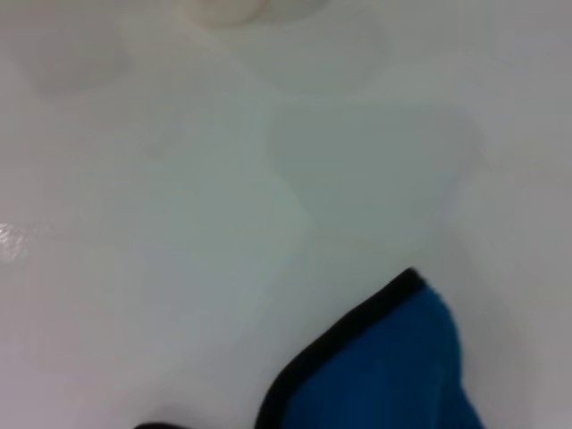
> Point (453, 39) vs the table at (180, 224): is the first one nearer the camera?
no
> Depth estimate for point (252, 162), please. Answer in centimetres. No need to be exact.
26 cm or so.
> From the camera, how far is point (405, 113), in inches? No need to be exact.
11 in, roughly.
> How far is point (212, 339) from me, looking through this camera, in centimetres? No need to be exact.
Somewhere near 22 cm.
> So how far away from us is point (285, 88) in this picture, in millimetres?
It's roughly 287 mm from the lens.
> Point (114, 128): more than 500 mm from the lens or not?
no
